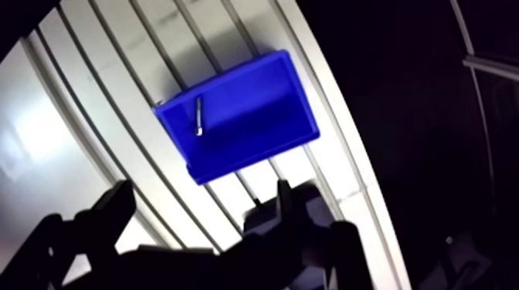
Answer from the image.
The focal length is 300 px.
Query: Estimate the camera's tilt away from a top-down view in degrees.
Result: 21 deg
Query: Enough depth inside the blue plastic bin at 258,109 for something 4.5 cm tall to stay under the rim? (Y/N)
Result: Y
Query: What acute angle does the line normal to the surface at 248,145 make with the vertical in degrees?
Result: 83 deg
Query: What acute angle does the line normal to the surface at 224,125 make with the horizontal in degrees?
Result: 86 deg
